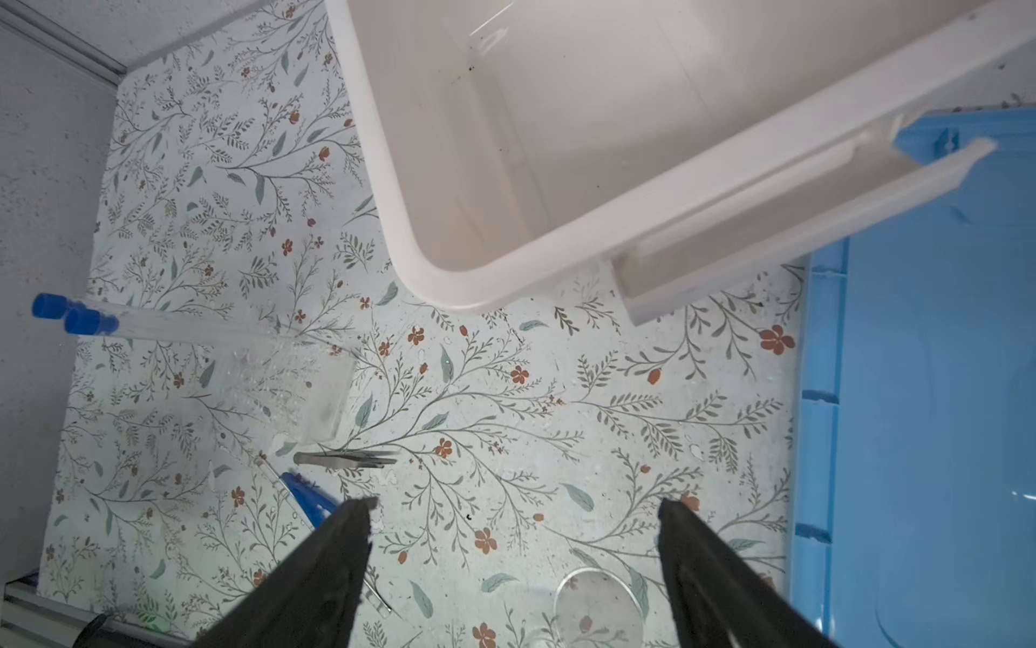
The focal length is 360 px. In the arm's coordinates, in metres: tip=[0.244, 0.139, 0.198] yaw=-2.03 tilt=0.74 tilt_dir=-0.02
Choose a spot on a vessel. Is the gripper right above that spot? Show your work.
Vessel: pixel (597, 609)
Going straight down, the gripper lands at: (603, 434)
Gap right in the picture ≈ -0.010 m
Gap up in the picture ≈ -0.110 m
Picture right, in the arm's axes = (cos(yaw), sin(yaw)) = (cos(-2.03), sin(-2.03)) = (-0.443, -0.896)
Picture up, in the arm's axes = (-sin(yaw), cos(yaw)) = (0.896, -0.443)
Move = gap right × picture right + gap up × picture up = -0.010 × (-0.443, -0.896) + (-0.110) × (0.896, -0.443) = (-0.094, 0.058) m
Target = tip + move = (0.244, 0.139) + (-0.094, 0.058) = (0.150, 0.197) m
Distance to move = √((-0.094)² + 0.058²) = 0.110 m
Lined up (within 0.02 m)? 0.110 ≥ 0.02, so no
